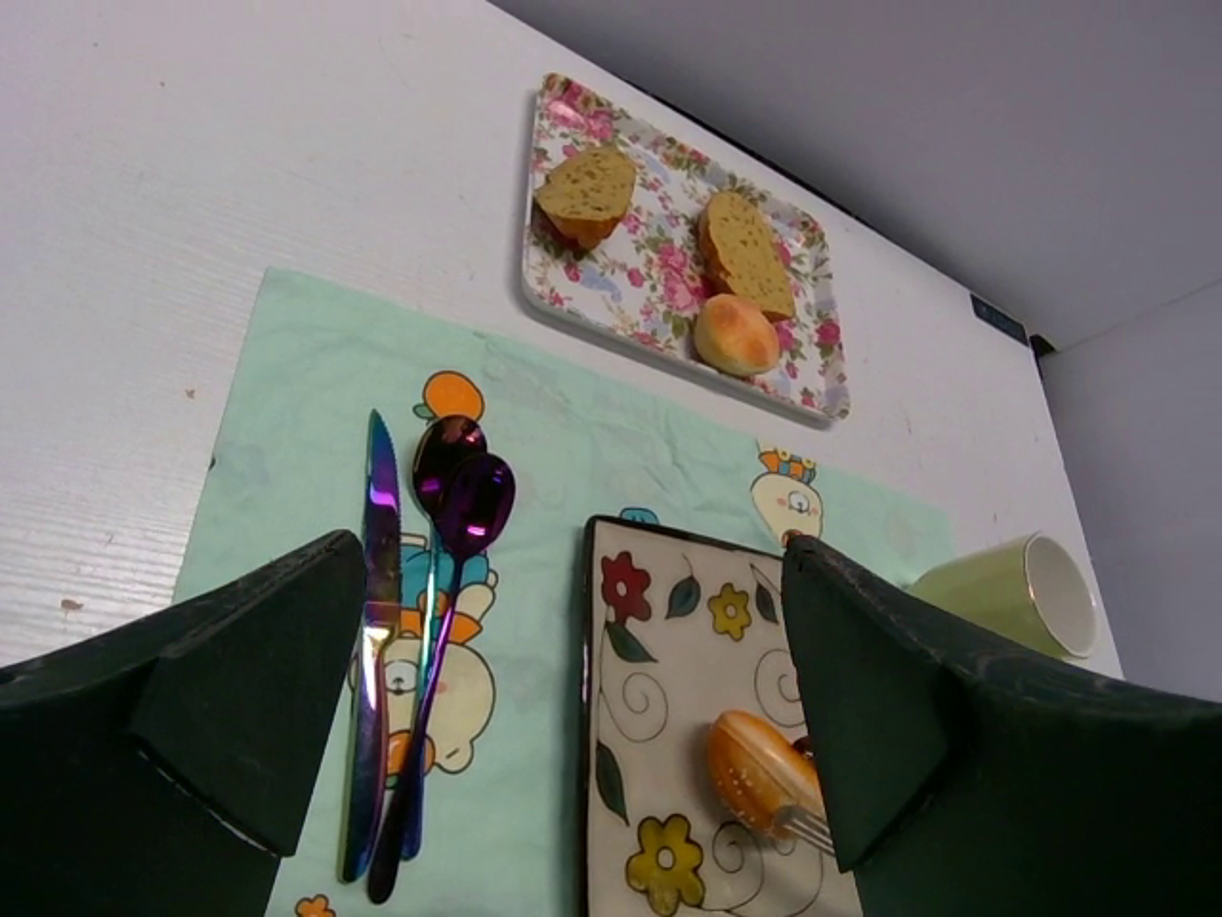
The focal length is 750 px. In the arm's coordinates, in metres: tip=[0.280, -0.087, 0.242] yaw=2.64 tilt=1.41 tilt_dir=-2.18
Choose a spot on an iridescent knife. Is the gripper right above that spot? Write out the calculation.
Iridescent knife: at (384, 577)
Going straight down, the gripper lands at: (283, 716)
Error right in the picture: about 0.033 m
Error up in the picture: about 0.068 m
Picture right, in the arm's axes = (cos(yaw), sin(yaw)) = (cos(2.64), sin(2.64)) = (-0.877, 0.481)
Picture up, in the arm's axes = (-sin(yaw), cos(yaw)) = (-0.481, -0.877)
Move = error right * picture right + error up * picture up = 0.033 * (-0.877, 0.481) + 0.068 * (-0.481, -0.877) = (-0.062, -0.044) m
Goal = tip + move = (0.280, -0.087) + (-0.062, -0.044) = (0.218, -0.131) m
Length of the move = sqrt((-0.062)^2 + (-0.044)^2) = 0.076 m
Lined up (within 0.02 m)? 0.076 >= 0.02, so no
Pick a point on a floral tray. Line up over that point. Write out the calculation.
Floral tray: at (638, 291)
Going straight down, the gripper lands at: (283, 716)
Error right in the picture: about 0.179 m
Error up in the picture: about 0.308 m
Picture right, in the arm's axes = (cos(yaw), sin(yaw)) = (cos(2.64), sin(2.64)) = (-0.877, 0.481)
Picture up, in the arm's axes = (-sin(yaw), cos(yaw)) = (-0.481, -0.877)
Move = error right * picture right + error up * picture up = 0.179 * (-0.877, 0.481) + 0.308 * (-0.481, -0.877) = (-0.305, -0.184) m
Goal = tip + move = (0.280, -0.087) + (-0.305, -0.184) = (-0.025, -0.271) m
Length of the move = sqrt((-0.305)^2 + (-0.184)^2) = 0.356 m
Lined up already (within 0.02 m)? 0.356 >= 0.02, so no
